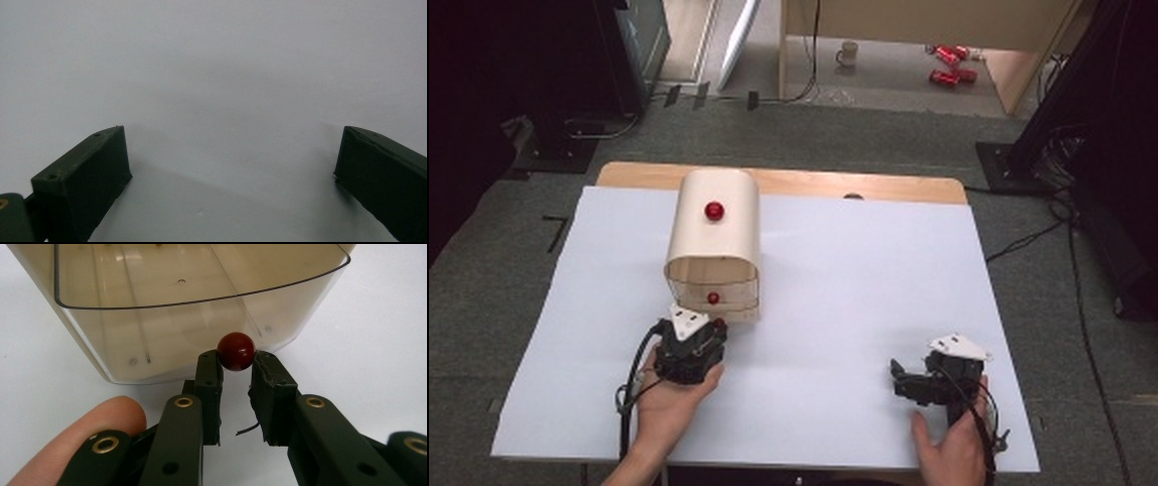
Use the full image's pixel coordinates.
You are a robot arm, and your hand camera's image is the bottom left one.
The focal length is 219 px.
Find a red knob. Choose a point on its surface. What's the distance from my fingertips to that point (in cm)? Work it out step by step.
Where the fingertips would meet: at (233, 377), depth: about 11.2 cm
Red knob: at (237, 351), depth: about 9.7 cm
Forward = object depth - fingertip depth = 9.7 - 11.2 = -1.5 cm
Right of the fingertips: about 0.0 cm
Down from the fingertips: about -1.3 cm
Total distance = sqrt(forward^2 + right^2 + down^2) = sqrt((-1.5)^2 + 0.0^2 + (-1.3)^2) = 2.0 cm
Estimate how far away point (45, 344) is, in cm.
15.3
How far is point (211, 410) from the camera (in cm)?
7.8
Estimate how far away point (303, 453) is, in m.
0.07
